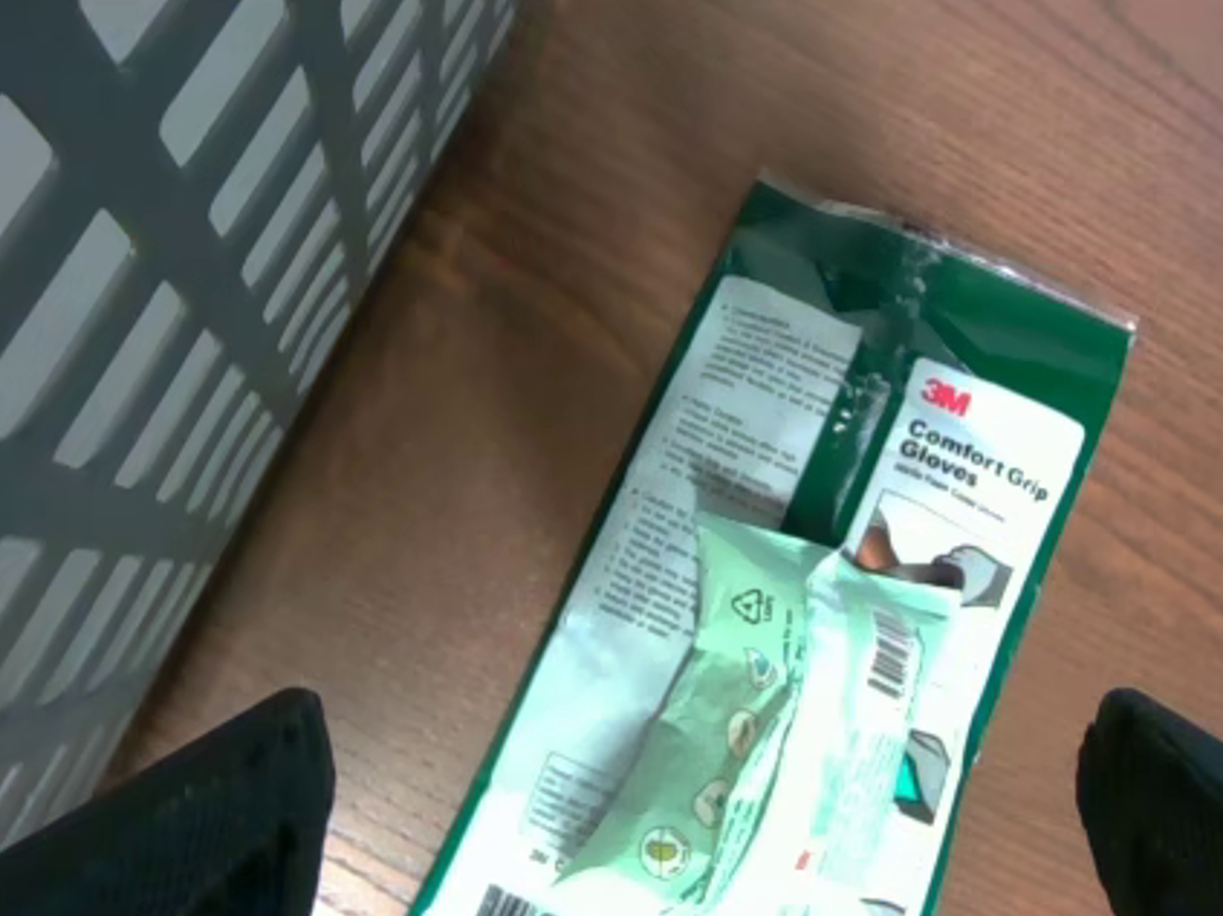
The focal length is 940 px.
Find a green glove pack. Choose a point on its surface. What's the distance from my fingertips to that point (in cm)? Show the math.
Where the fingertips would meet: at (691, 741), depth ≈ 9.5 cm
Green glove pack: at (863, 446), depth ≈ 29.4 cm
Ahead = object depth − fingertip depth = 29.4 − 9.5 = 19.9 cm
Right of the fingertips ≈ 5.1 cm
Down from the fingertips ≈ -2.2 cm
Straight-line distance = √(ahead² + right² + down²) = √(19.9² + 5.1² + (-2.2)²) = 20.7 cm
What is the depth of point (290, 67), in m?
0.13
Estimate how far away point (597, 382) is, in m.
0.30
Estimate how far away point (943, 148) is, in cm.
35.2
